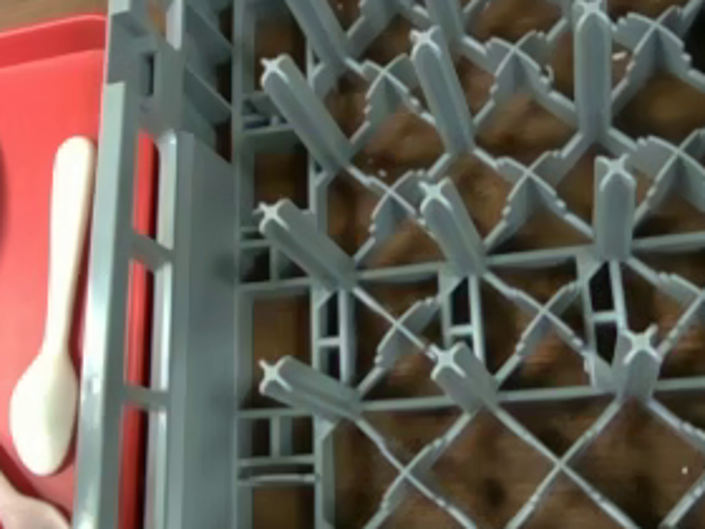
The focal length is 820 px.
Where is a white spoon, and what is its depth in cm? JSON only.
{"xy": [49, 384], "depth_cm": 36.0}
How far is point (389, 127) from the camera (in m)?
0.35
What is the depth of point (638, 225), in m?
0.31
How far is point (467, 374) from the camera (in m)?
0.28
